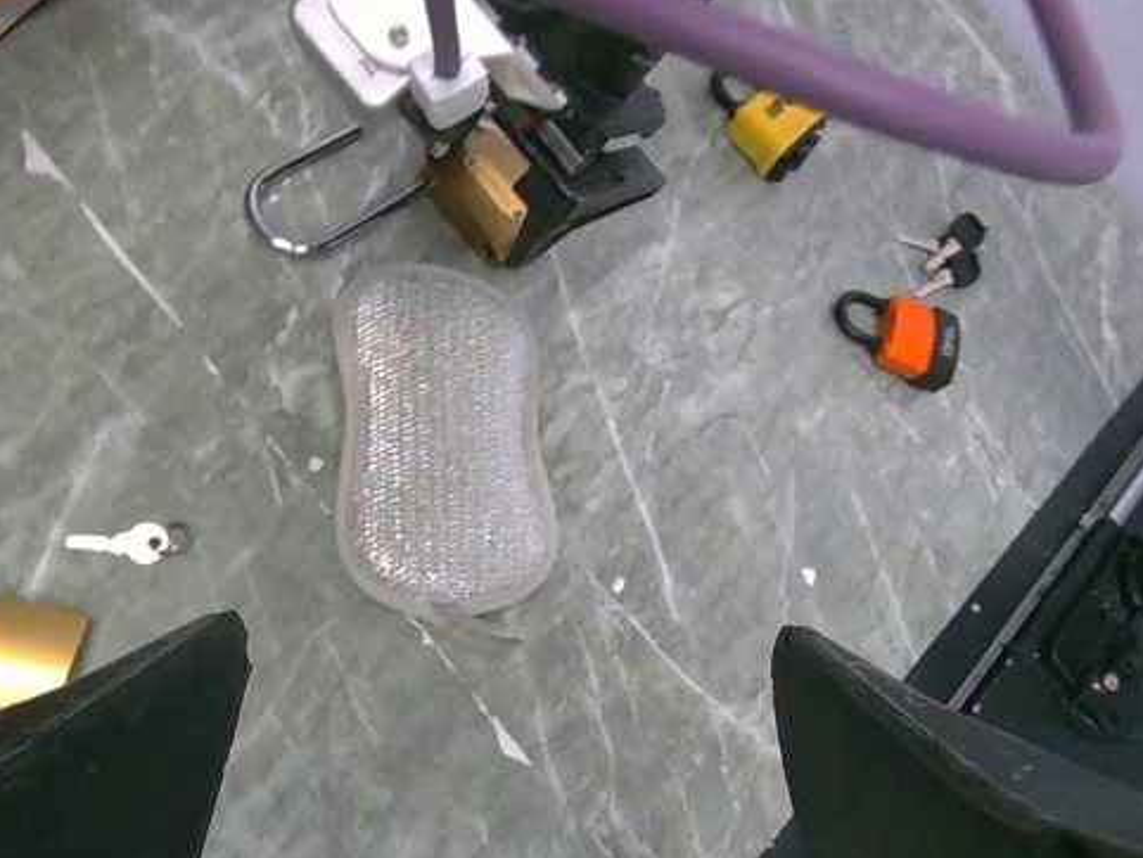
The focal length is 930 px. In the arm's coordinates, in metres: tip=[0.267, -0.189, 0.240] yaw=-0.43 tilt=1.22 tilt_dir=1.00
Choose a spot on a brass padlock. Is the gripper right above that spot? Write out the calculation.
Brass padlock: pixel (29, 643)
Going straight down, the gripper lands at: (305, 748)
Error right in the picture ≈ -0.098 m
Error up in the picture ≈ 0.028 m
Picture right, in the arm's axes = (cos(yaw), sin(yaw)) = (cos(-0.43), sin(-0.43)) = (0.909, -0.417)
Picture up, in the arm's axes = (-sin(yaw), cos(yaw)) = (0.417, 0.909)
Move = error right × picture right + error up × picture up = -0.098 × (0.909, -0.417) + 0.028 × (0.417, 0.909) = (-0.077, 0.066) m
New position = tip + move = (0.267, -0.189) + (-0.077, 0.066) = (0.190, -0.123) m
Length of the move = √((-0.077)² + 0.066²) = 0.101 m
Lined up (within 0.02 m)? 0.101 ≥ 0.02, so no
